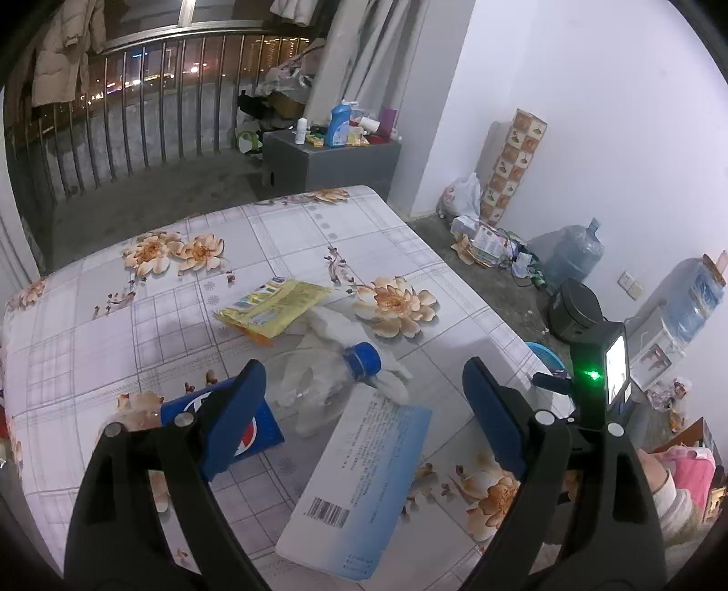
Q: The spot at pixel <417, 480> is how far from the spot at pixel <138, 390>? In centimetres, please. Just the number.
A: 27.5
Q: Please tell me the depth of the spot at pixel <194, 313> as seen from the camera. In centimetres, please. Just the number.
A: 27.1
Q: Any idea how far the spot at pixel <194, 313> is from the spot at pixel <404, 362>? In centimetres, please. Just the number.
A: 23.8
Q: Who's farther from the camera here, the spot at pixel <417, 480> or the spot at pixel <495, 139>?
A: spot at pixel <495, 139>
Q: How far does the spot at pixel <459, 60> sit from the spot at pixel <290, 193>? In centimetres, please. Just the number.
A: 99.5
Q: Let me know the depth of the spot at pixel <459, 60>. In centimetres, please. Just the number.
A: 90.2
Q: What's the depth to the spot at pixel <404, 362>? In centimetres, please. Just the number.
A: 28.8
Q: Guess how far the spot at pixel <138, 390> is from the lens. In centimetres, please. Just the number.
A: 19.1
